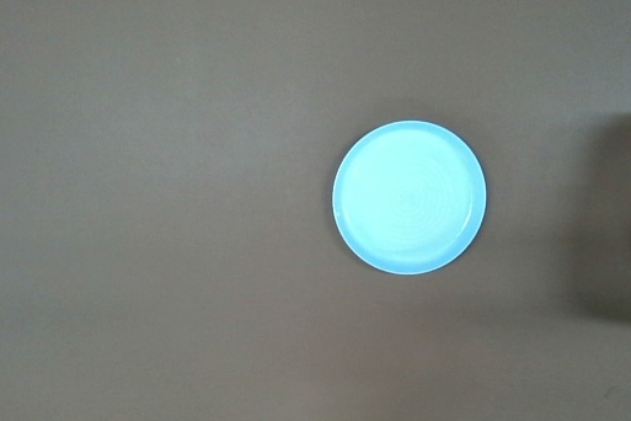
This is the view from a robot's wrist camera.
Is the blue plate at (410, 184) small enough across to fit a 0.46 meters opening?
Yep.
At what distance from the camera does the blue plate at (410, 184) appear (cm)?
58.9
